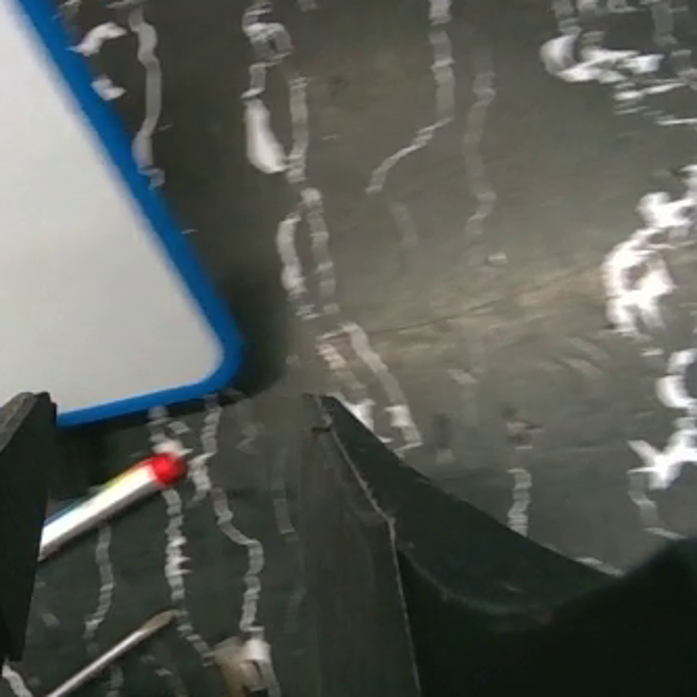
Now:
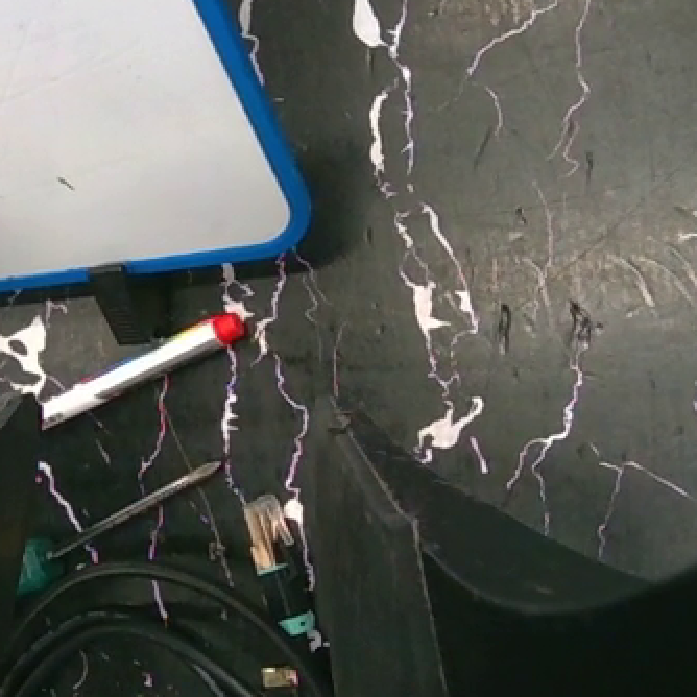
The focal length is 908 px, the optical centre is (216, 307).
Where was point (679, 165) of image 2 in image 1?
[583, 264]
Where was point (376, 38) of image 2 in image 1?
[275, 164]
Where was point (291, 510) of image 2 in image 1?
[253, 649]
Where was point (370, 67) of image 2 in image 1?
[274, 193]
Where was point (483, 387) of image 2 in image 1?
hidden
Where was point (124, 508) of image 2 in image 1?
[78, 672]
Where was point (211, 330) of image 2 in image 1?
[149, 472]
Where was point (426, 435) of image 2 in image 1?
hidden
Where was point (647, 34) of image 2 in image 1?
[536, 142]
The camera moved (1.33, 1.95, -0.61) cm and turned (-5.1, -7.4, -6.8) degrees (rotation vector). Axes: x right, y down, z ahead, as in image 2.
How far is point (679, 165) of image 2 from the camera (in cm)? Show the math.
Match in image 1: (583, 264)
Lens distortion: small
Without the rotation = (583, 264) rotated by (5.1, 7.4, 6.8) degrees = (738, 231)
Parallax in y = 231 - 165 = 66 px
Pixels from centre = 231 - 307 = -76 px
Depth = (focal length * move down - pixels from centre * move ahead) / parallax = (908 * 1.95 - (-76) * (-0.61)) / 66 = (1770.6 - 46.36) / 66 = 1724.24 / 66 = 26.1 cm
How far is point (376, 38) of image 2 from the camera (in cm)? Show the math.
Match in image 1: (275, 164)
Lens distortion: small
Without the rotation = (275, 164) rotated by (5.1, 7.4, 6.8) degrees = (419, 92)
Parallax in y = 92 - 38 = 54 px
Pixels from centre = 92 - 307 = -215 px
Depth = (focal length * move down - pixels from centre * move ahead) / parallax = (908 * 1.95 - (-215) * (-0.61)) / 54 = (1770.6 - 131.15) / 54 = 1639.45 / 54 = 30.4 cm
